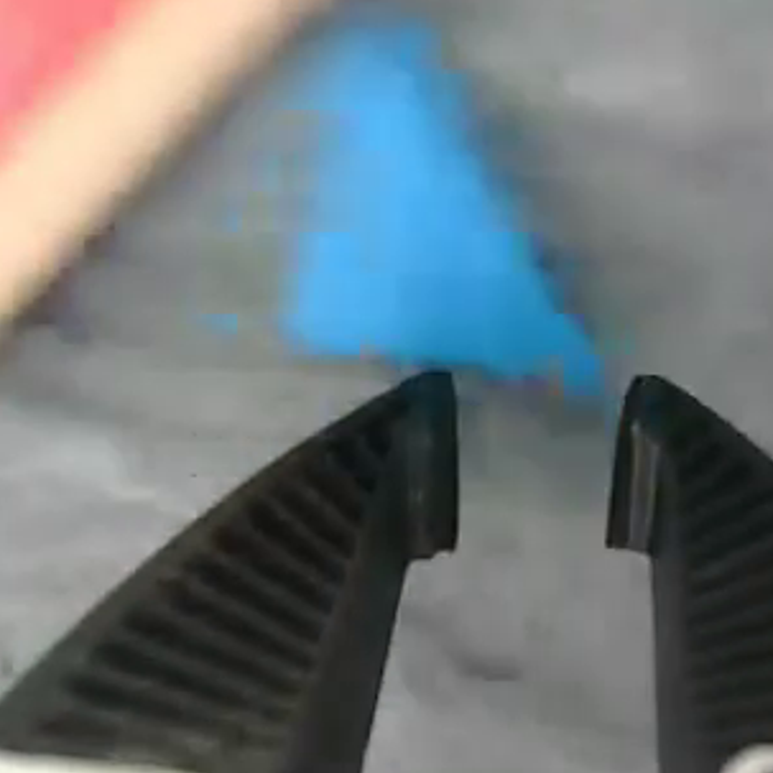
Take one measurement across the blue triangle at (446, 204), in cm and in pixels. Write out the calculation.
True span ≈ 3.3 cm
Edge pixels: (440, 366), (451, 70)
Span in pixels = sqrt((451 - 440)^2 + (366 - 70)^2) = 296 px
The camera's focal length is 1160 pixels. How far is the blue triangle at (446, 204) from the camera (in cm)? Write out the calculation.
Depth = focal length * true span / span in pixels = 1160 * 3.3 / 296 = 12.9 cm
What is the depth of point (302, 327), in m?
0.126
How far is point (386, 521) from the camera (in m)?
0.108
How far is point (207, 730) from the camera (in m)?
0.081
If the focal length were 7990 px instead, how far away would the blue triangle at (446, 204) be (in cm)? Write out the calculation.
Depth = focal length * true span / span in pixels = 7990 * 3.3 / 296 = 89.1 cm
